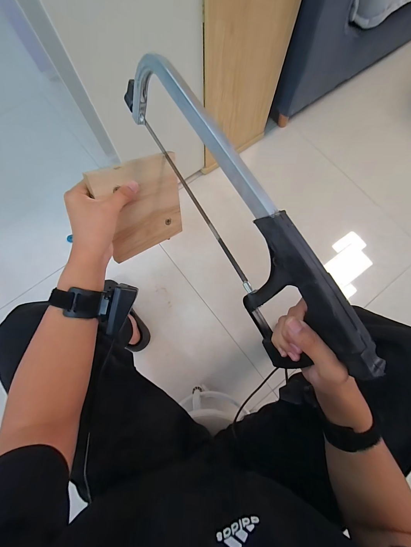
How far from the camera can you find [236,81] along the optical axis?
2.138 ft

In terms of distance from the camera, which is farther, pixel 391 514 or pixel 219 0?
pixel 219 0

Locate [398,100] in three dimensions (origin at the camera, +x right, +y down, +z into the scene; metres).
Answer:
(0.960, -0.860, 1.115)

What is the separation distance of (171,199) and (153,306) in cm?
49.8

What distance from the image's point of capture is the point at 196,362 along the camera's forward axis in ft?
2.495

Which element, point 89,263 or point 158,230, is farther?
point 158,230

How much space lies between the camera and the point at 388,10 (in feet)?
2.228

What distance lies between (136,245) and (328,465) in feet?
1.388

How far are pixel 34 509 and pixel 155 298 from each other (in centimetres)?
63.0

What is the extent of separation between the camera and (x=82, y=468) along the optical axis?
0.296m

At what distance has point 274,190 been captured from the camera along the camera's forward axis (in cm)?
122.3

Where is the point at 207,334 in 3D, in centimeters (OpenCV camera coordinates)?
(0.6, 21.4, 79.0)

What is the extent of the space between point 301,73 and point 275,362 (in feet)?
2.987

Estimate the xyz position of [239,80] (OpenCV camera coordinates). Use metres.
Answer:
(0.099, -0.565, 0.656)

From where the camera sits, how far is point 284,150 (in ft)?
3.616

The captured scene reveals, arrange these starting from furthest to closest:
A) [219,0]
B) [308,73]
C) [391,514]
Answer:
[308,73]
[219,0]
[391,514]

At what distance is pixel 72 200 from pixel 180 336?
0.594 m

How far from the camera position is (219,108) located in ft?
2.264

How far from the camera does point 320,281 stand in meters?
0.195

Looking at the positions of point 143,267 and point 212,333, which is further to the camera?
point 143,267

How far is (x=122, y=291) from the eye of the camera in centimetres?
30.7

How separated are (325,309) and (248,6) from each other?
0.710 meters

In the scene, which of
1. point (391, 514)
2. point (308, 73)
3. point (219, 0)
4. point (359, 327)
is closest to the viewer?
point (359, 327)
